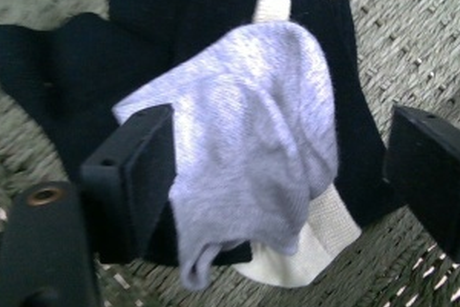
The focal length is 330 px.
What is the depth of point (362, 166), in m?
0.150
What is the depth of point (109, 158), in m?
0.070
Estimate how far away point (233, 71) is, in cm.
12.5
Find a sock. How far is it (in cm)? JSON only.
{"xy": [249, 95], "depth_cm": 12.3}
